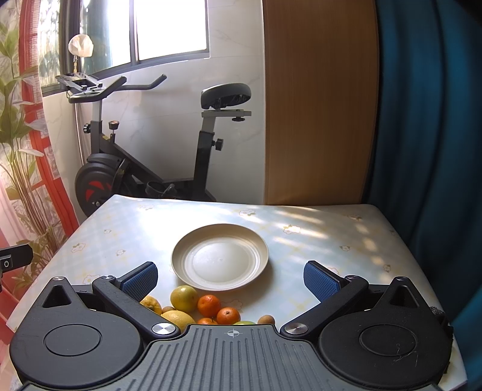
The estimated width of the bare plate is 19.5 cm.
Measured from the camera, the fruits is 33.5 cm away.
The bare plate lies at roughly 46.6 cm from the camera.
